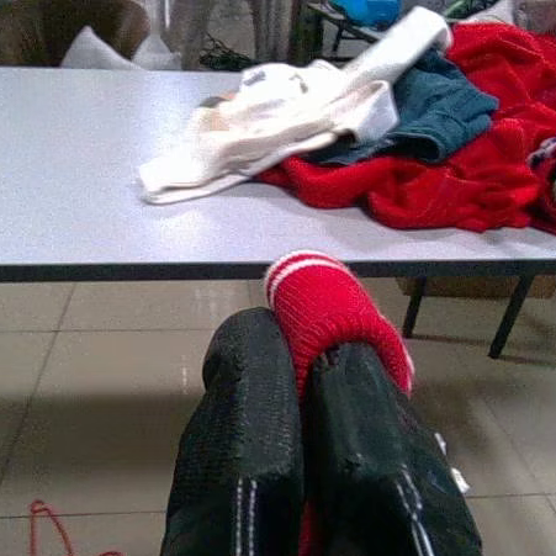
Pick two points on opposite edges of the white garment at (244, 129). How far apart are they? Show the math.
True span ≈ 26.8 cm
Edges: (141, 167), (406, 70)
Span in the image = sqrt((406 - 141)^2 + (167 - 70)^2) = 282 px
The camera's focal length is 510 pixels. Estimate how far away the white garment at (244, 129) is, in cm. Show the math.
Distance = focal length * true span / span in the image = 510 * 26.8 / 282 = 48.5 cm
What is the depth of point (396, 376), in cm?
7.7
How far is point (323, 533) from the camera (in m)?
0.065
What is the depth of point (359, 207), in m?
0.422
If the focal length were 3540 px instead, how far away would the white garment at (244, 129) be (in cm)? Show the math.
Distance = focal length * true span / span in the image = 3540 * 26.8 / 282 = 336.4 cm
